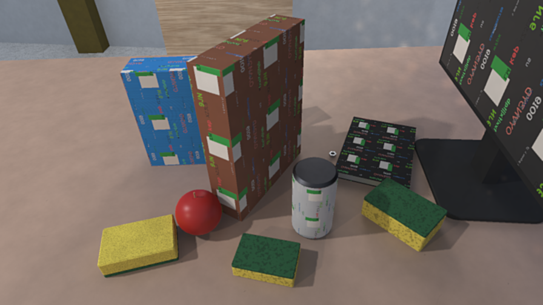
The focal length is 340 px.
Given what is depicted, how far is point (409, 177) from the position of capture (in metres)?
0.620

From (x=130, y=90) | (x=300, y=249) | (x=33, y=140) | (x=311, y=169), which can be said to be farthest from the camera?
(x=33, y=140)

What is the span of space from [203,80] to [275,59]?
4.97 inches

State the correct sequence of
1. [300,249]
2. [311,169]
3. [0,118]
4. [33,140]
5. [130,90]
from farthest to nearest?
1. [0,118]
2. [33,140]
3. [130,90]
4. [300,249]
5. [311,169]

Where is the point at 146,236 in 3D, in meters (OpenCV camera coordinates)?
(-0.191, 0.128, 0.513)

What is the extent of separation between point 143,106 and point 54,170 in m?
0.261

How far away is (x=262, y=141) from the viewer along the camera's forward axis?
54.4cm

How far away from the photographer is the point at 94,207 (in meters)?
0.605

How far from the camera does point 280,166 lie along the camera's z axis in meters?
0.638

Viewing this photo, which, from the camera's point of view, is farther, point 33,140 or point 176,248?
point 33,140

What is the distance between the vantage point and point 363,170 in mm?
639

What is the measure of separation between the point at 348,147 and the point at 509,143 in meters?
0.274

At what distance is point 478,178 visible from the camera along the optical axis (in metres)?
0.621

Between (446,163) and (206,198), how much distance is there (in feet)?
1.520

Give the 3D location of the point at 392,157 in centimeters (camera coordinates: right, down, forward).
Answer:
(24.0, 0.9, 66.7)

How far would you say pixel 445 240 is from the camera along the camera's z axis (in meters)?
0.529

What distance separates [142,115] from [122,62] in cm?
59.6

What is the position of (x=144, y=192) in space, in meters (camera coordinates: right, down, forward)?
(-0.239, 0.076, 0.631)

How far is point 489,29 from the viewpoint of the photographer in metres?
0.581

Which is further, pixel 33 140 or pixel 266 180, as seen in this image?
pixel 33 140

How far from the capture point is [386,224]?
0.538m

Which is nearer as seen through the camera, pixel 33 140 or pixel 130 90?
pixel 130 90

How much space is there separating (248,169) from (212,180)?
2.48 inches
